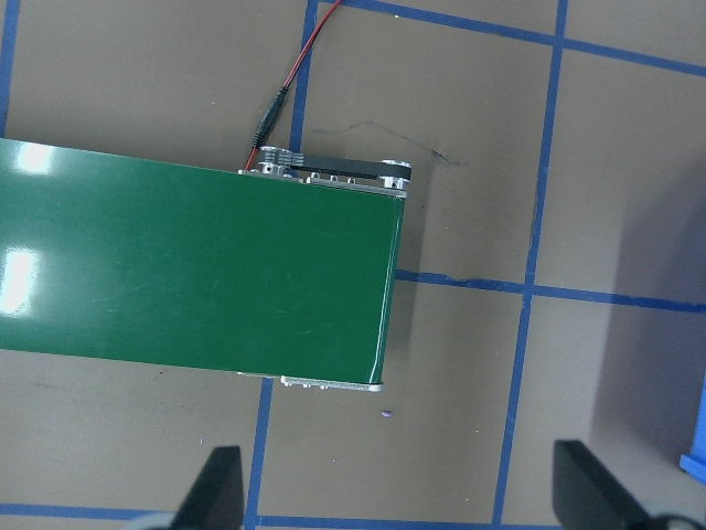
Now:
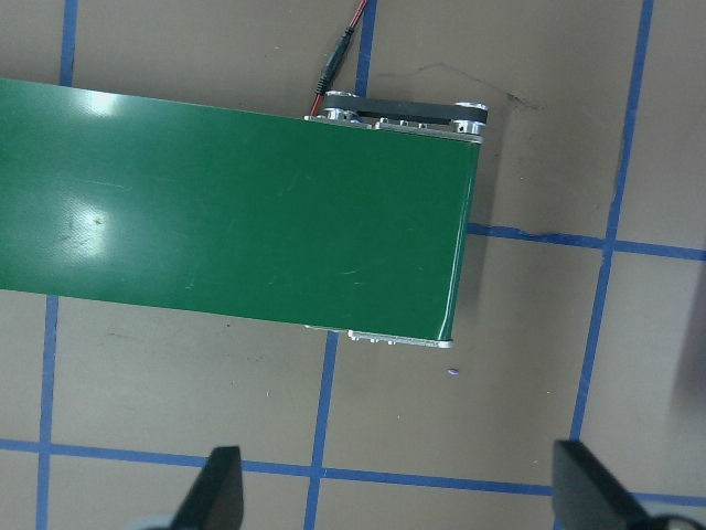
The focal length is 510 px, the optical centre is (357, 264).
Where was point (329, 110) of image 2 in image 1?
[263, 164]
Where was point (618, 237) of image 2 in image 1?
[536, 283]
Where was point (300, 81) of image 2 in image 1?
[236, 134]
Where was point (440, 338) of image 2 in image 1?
[371, 382]
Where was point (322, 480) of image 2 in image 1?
[257, 528]
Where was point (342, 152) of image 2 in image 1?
[274, 205]
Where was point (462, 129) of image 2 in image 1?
[388, 185]
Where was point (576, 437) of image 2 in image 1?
[504, 474]
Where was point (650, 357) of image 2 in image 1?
[569, 394]
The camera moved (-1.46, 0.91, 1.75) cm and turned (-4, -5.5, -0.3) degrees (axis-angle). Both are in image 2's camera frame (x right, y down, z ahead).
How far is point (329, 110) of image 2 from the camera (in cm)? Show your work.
Same point in image 1: (263, 164)
Lens distortion: small
Without the rotation = (263, 164) rotated by (4, 5.5, 0.3) degrees = (312, 128)
Disparity in y = 128 - 110 = 18 px
Pixels from centre = 128 - 264 = -136 px
Depth = (focal length * move down - pixels from centre * move ahead) / disparity = (510 * 0.91 - (-136) * 1.75) / 18 = (464.1 - (-238)) / 18 = 702.1 / 18 = 39.0 cm
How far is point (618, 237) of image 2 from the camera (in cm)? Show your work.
Same point in image 1: (536, 283)
Lens distortion: small
Without the rotation = (536, 283) rotated by (4, 5.5, 0.3) degrees = (593, 249)
Disparity in x = 593 - 618 = -25 px
Pixels from centre = 593 - 357 = 236 px
Depth = (focal length * move right - pixels from centre * move ahead) / disparity = (510 * (-1.46) - 236 * 1.75) / (-25) = (-744.6 - 413) / (-25) = -1157.6 / (-25) = 46.3 cm
